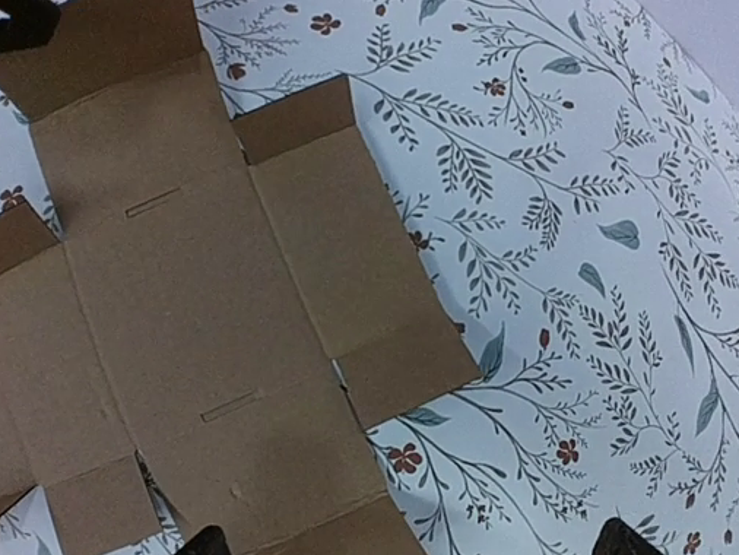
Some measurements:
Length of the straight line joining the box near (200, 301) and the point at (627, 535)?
Somewhere around 20.0 cm.
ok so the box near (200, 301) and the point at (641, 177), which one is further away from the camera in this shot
I think the point at (641, 177).
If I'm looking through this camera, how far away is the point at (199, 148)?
Depth: 23.4 cm.
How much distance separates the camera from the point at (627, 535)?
Close to 7.6 cm.
